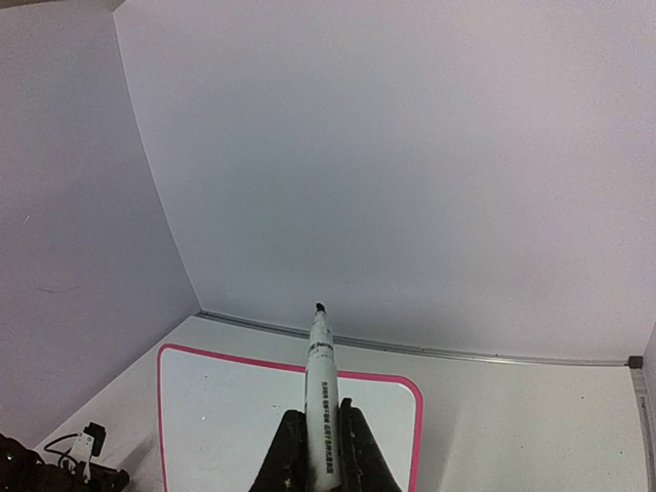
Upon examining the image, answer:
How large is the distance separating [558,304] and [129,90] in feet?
3.60

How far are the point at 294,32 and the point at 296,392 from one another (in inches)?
21.12

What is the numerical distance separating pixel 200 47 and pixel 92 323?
69.9 centimetres

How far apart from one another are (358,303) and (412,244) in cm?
19.3

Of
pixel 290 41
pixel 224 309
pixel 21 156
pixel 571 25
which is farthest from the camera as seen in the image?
pixel 224 309

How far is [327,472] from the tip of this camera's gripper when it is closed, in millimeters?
25

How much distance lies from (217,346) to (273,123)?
0.54m

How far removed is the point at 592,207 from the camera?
1.353ft

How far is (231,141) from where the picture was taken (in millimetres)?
697

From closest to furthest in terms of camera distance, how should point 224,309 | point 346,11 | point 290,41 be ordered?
point 346,11
point 290,41
point 224,309

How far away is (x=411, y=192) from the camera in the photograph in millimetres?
557

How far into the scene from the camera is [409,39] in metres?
0.44

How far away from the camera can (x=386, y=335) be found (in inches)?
28.62

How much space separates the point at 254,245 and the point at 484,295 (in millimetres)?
504

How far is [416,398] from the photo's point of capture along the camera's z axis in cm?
28.2

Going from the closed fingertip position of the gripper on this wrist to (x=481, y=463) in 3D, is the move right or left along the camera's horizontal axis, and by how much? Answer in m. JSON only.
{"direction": "right", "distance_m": 0.228}

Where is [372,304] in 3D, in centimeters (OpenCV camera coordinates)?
(10.6, 11.7, 70.7)

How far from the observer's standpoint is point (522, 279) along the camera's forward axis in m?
0.52

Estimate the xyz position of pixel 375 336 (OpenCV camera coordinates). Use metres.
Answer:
(0.120, 0.194, 0.746)

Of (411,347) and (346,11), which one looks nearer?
(346,11)

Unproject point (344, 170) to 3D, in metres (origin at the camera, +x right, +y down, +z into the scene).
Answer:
(0.042, -0.132, 0.600)

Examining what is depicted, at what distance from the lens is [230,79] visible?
0.62 m

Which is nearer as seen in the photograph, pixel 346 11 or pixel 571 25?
pixel 571 25

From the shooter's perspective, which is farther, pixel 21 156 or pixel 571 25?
pixel 21 156

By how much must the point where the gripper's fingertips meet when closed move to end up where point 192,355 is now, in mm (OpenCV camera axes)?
(-161, 82, 311)

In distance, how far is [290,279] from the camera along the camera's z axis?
2.601 feet

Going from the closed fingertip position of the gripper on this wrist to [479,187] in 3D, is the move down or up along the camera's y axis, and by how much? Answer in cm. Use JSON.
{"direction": "up", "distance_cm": 14.3}
